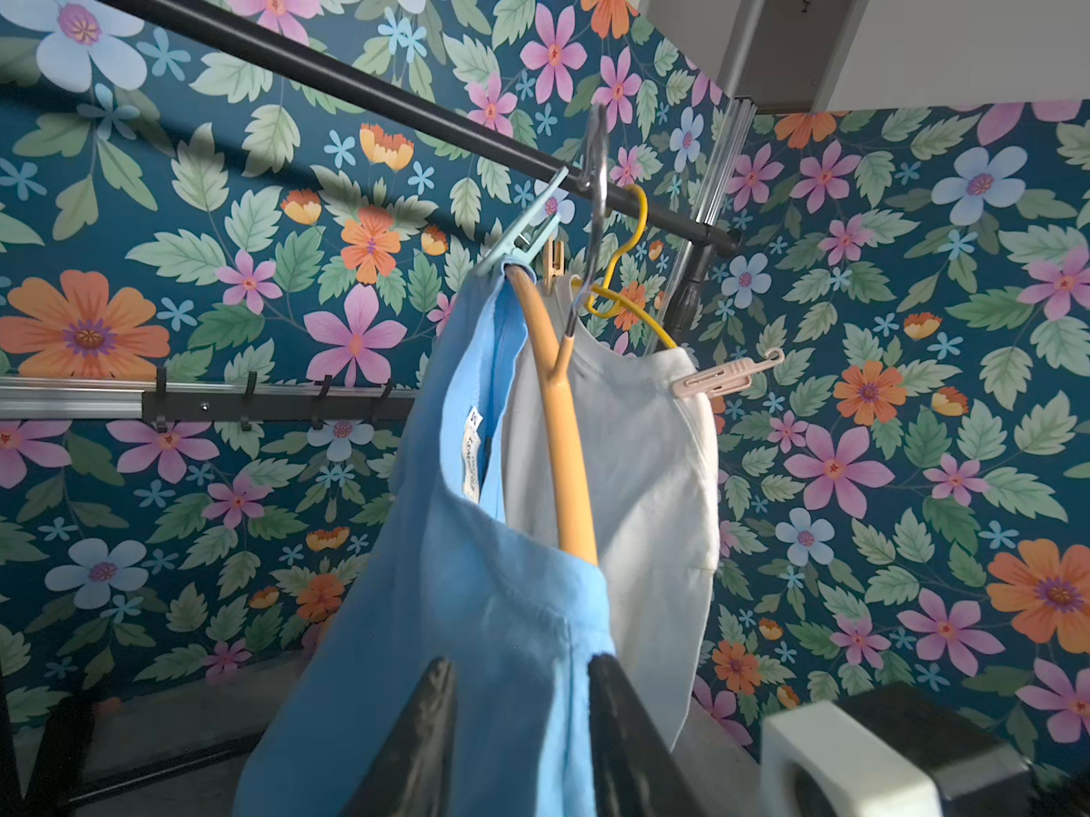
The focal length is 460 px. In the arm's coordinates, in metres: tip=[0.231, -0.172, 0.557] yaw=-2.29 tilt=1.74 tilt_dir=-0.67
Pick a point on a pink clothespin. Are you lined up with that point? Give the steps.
Pink clothespin: pixel (724, 380)
Spot straight below the gripper: (505, 754)
Error right in the picture ≈ 0.141 m
Error up in the picture ≈ 0.261 m
Picture right, in the arm's axes = (cos(yaw), sin(yaw)) = (cos(-2.29), sin(-2.29)) = (-0.659, -0.752)
Picture up, in the arm's axes = (-sin(yaw), cos(yaw)) = (0.752, -0.659)
Move = error right × picture right + error up × picture up = 0.141 × (-0.659, -0.752) + 0.261 × (0.752, -0.659) = (0.103, -0.278) m
New position = tip + move = (0.231, -0.172) + (0.103, -0.278) = (0.334, -0.450) m
Distance to move = √(0.103² + (-0.278)²) = 0.296 m
Lined up (within 0.02 m)? 0.296 ≥ 0.02, so no
